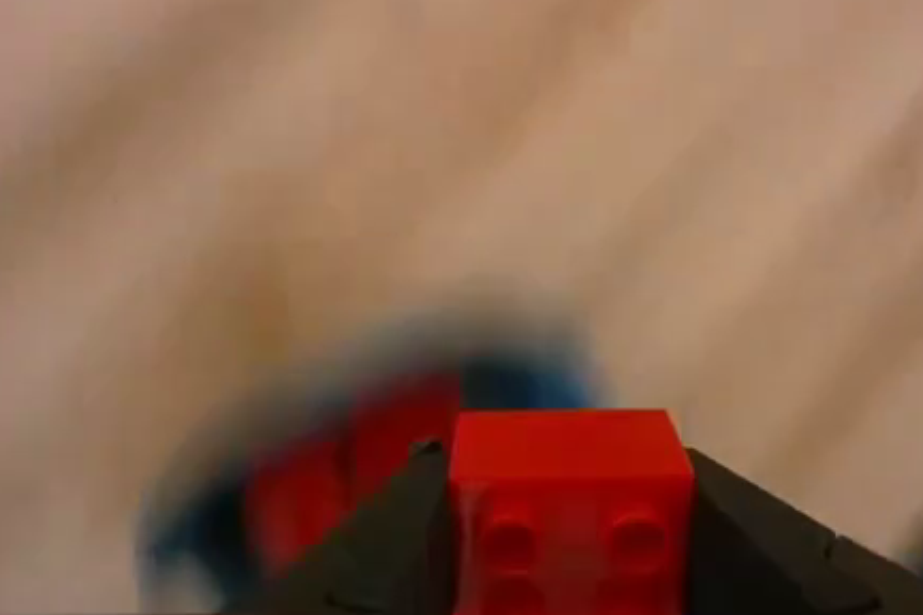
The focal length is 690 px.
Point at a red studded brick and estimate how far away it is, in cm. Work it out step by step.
Pixel: (571, 573)
Endpoints: (456, 568), (682, 575)
Apparent size = sqrt((682 - 456)**2 + (575 - 568)**2) = 226 px
Real size ~ 2.9 cm
Depth = focal length * real size / apparent size = 690 * 2.9 / 226 = 8.9 cm
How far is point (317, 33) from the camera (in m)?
0.181
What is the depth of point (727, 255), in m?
0.229
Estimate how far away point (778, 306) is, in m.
0.238
